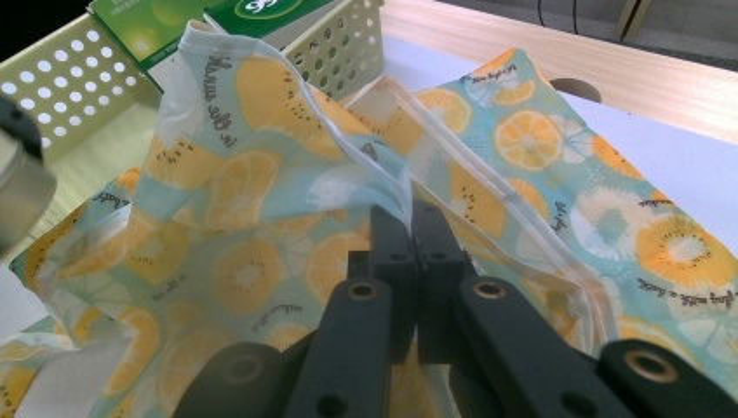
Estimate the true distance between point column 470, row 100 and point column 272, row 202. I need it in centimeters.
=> 19.5 cm
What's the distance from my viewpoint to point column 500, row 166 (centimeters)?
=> 24.8 cm
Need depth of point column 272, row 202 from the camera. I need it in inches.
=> 5.8 in
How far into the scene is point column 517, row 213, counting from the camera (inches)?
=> 7.4 in
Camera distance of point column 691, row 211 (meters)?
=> 0.225 m
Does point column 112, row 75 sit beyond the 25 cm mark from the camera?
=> yes
